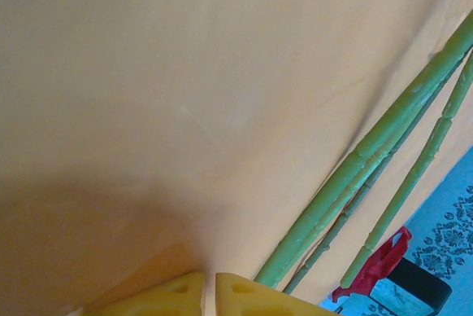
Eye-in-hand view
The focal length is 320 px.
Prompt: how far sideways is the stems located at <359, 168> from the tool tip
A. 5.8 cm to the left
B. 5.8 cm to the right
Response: B

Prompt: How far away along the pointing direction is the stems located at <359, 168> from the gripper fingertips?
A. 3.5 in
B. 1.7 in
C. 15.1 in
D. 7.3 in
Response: B

